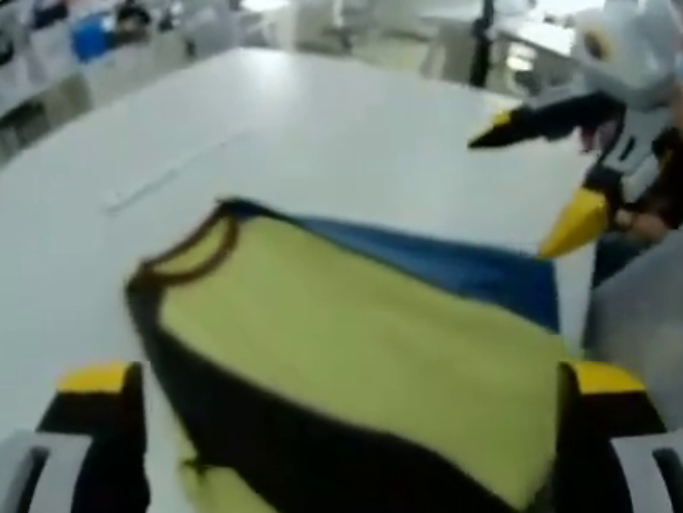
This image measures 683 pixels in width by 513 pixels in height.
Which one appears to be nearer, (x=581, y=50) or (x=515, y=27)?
(x=581, y=50)

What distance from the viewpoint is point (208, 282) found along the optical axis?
1.100ft

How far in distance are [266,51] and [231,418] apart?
44.37 inches

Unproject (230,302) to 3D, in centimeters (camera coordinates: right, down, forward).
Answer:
(-10.5, 4.5, 32.0)

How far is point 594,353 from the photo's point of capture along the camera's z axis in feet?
0.867

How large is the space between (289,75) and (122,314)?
2.368 ft

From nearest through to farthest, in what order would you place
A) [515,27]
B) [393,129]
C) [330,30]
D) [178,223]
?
[178,223] < [393,129] < [515,27] < [330,30]

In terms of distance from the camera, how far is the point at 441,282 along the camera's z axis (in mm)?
319

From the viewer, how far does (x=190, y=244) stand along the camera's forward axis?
37.3 cm

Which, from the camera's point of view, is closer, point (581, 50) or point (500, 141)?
point (581, 50)

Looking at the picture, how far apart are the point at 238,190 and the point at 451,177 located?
29.1 centimetres

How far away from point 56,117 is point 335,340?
14.467ft

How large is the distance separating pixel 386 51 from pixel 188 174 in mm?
3812

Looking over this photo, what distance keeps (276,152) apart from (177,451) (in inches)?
17.10

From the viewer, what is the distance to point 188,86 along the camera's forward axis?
80.1 centimetres

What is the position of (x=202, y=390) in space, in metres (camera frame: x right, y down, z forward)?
(-0.112, 0.110, 0.254)

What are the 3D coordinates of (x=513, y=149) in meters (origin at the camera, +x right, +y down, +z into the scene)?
(0.287, -0.173, 0.514)

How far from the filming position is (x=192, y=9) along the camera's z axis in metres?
1.870

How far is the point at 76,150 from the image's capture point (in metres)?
0.588

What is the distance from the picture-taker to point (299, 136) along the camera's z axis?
55.5 centimetres

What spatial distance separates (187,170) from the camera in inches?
19.46

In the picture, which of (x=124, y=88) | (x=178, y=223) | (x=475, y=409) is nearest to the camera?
(x=475, y=409)

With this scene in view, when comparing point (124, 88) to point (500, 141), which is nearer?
point (500, 141)
